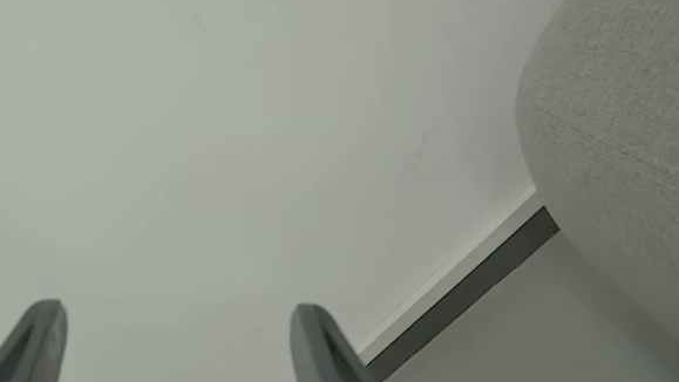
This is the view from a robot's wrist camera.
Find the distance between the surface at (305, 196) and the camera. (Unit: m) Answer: Looks like 0.673 meters.
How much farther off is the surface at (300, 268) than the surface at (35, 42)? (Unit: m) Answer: The surface at (300, 268) sits 0.171 meters further back.
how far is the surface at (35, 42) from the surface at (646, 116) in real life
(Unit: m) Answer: Approximately 0.503 meters.
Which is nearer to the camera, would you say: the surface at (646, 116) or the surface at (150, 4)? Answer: The surface at (646, 116) is in front.
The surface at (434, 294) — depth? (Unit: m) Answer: Estimated at 0.757 meters.
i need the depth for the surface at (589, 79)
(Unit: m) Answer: 0.357 meters from the camera.
